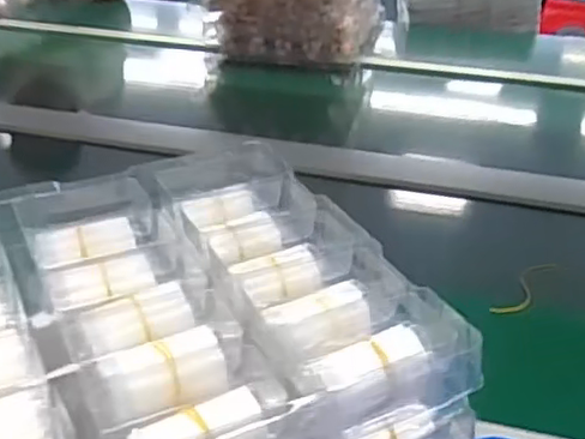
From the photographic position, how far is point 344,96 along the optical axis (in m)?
1.488

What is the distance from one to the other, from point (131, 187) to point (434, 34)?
1388 millimetres

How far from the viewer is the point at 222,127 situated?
5.166ft

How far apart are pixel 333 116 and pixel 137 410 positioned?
1150 mm

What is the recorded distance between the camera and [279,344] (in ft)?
1.450

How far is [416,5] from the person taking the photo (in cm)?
176.8

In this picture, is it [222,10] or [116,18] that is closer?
[222,10]

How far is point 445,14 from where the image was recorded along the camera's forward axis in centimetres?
178.1

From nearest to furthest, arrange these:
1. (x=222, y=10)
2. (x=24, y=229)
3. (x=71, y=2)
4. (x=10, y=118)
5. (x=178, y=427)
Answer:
1. (x=178, y=427)
2. (x=24, y=229)
3. (x=222, y=10)
4. (x=71, y=2)
5. (x=10, y=118)

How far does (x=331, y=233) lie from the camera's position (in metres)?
0.515

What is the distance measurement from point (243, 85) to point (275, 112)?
0.264ft

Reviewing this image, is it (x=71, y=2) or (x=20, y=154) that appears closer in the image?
(x=71, y=2)

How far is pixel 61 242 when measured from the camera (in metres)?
0.536

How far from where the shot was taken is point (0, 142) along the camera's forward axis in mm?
2193

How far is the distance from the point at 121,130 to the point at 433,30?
973 mm

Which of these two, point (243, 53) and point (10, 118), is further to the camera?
point (10, 118)

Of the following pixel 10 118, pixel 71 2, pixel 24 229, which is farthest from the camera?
pixel 10 118

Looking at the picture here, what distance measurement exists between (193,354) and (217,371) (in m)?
0.016

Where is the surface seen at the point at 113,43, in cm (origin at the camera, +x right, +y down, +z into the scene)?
(-46.9, -46.1, 202.4)

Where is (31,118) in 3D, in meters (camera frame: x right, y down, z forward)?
(-0.720, -0.280, 2.140)

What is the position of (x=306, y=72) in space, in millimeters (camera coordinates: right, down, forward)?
(27, -284, 1482)

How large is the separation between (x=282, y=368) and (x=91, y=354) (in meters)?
0.110

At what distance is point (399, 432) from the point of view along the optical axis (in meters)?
0.436
